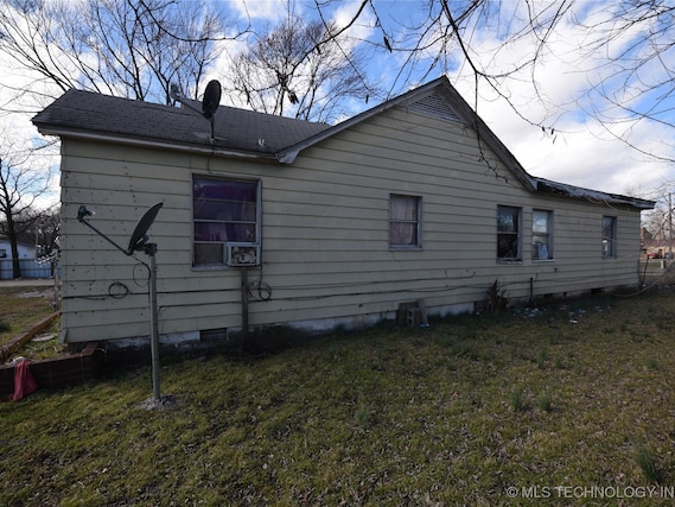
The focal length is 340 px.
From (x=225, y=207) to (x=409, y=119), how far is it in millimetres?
4154

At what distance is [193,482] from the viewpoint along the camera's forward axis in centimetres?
242

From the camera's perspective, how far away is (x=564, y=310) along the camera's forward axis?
8234 millimetres

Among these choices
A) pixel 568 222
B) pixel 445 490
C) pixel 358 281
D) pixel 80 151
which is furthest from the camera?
pixel 568 222

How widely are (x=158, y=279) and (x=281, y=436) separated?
291 centimetres

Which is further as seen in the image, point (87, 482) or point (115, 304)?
point (115, 304)

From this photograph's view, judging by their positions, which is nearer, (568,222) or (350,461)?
(350,461)

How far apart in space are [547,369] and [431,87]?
577cm

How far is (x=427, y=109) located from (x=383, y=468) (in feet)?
22.3

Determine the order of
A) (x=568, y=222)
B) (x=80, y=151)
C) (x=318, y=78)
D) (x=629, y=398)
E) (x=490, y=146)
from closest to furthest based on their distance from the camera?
1. (x=629, y=398)
2. (x=80, y=151)
3. (x=490, y=146)
4. (x=568, y=222)
5. (x=318, y=78)

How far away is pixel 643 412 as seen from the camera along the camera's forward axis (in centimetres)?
317

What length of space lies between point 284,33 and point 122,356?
5387mm

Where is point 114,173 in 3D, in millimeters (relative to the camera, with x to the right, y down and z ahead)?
(-2912, -1040, 4504)

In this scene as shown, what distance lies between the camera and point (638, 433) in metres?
2.80

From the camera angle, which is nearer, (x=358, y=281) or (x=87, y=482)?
(x=87, y=482)

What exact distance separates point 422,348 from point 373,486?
310 centimetres

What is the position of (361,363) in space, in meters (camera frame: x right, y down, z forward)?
(0.33, 1.50, 4.61)

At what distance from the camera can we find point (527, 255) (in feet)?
28.2

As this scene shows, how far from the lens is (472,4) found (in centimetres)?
240

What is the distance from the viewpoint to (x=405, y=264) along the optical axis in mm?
6791

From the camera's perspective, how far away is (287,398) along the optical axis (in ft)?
12.0

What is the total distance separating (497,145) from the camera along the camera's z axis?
7.89 metres

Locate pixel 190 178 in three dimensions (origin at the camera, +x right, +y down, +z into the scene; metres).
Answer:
(-2.10, -1.07, 4.91)
